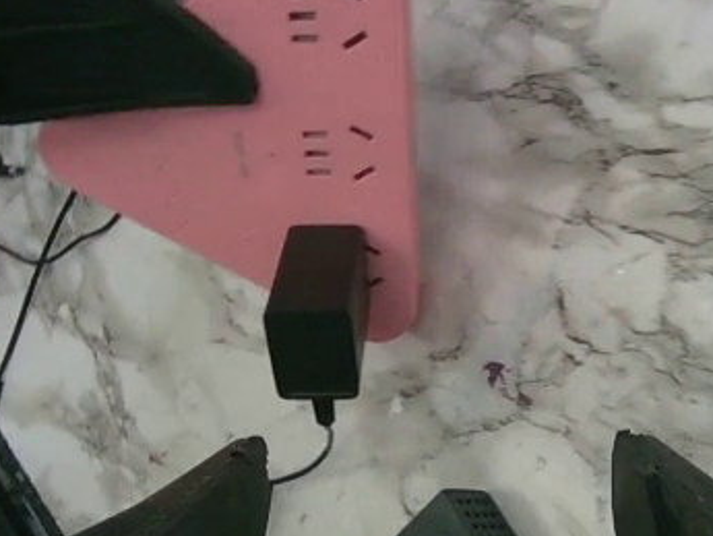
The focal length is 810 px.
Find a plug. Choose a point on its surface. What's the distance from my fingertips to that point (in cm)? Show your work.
Where the fingertips would meet: at (443, 456), depth ≈ 14.9 cm
Plug: at (315, 317), depth ≈ 23.0 cm
Ahead = object depth − fingertip depth = 23.0 − 14.9 = 8.1 cm
Right of the fingertips ≈ -4.0 cm
Down from the fingertips ≈ -2.8 cm
Distance = √(ahead² + right² + down²) = √(8.1² + (-4.0)² + (-2.8)²) = 9.5 cm
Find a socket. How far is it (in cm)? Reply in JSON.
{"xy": [311, 1], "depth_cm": 22.3}
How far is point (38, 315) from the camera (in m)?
0.491
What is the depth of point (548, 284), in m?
0.283
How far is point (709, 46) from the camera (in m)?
0.264
